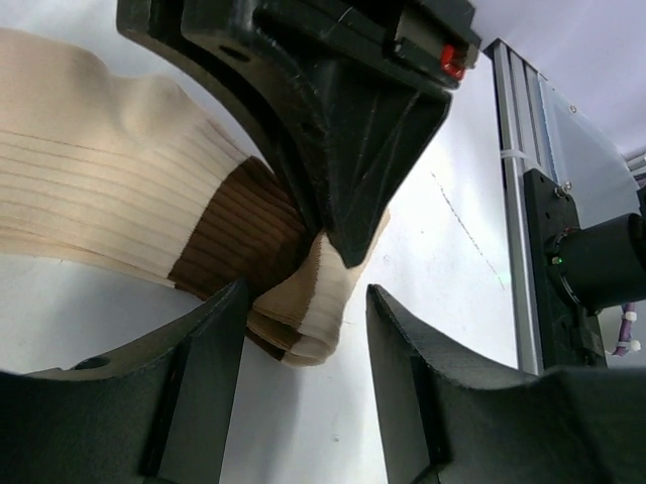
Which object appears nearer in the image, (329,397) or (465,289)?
(329,397)

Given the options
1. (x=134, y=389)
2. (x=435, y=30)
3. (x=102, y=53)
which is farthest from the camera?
(x=102, y=53)

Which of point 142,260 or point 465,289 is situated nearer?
point 142,260

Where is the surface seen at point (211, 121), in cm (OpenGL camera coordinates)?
(-5.5, 6.2, -19.7)

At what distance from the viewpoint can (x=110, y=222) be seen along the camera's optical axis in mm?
155

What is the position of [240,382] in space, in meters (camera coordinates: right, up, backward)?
(-0.033, -0.056, -0.161)

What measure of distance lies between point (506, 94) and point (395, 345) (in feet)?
1.343

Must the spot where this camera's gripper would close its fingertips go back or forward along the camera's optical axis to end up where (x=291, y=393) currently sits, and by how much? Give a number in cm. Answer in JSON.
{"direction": "forward", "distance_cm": 2.2}

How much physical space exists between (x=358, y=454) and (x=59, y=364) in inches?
5.02

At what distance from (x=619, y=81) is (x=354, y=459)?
0.548 metres

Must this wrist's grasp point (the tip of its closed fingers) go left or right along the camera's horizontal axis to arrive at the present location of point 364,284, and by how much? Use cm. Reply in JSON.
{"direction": "right", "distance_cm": 2.9}

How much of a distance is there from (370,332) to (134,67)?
0.537ft

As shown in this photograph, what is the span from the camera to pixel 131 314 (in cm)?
14.8

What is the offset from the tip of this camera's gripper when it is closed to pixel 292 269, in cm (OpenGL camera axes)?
(-0.8, 0.6, -3.3)

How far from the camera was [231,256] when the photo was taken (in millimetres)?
170

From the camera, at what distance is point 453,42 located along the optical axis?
0.414ft

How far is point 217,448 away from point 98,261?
8.4 cm

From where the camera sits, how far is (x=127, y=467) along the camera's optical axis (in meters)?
0.065

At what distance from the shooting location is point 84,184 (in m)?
0.154

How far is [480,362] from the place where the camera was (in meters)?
0.077

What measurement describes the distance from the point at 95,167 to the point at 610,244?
0.321 metres

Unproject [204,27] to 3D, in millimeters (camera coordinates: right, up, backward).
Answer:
(-24, 45, -80)

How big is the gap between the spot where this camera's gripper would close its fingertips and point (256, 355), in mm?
42

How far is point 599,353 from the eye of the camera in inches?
11.50

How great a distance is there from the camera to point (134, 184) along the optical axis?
165 millimetres

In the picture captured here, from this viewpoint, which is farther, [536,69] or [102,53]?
[536,69]

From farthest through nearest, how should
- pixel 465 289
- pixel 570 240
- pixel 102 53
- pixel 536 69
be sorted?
pixel 536 69, pixel 570 240, pixel 465 289, pixel 102 53
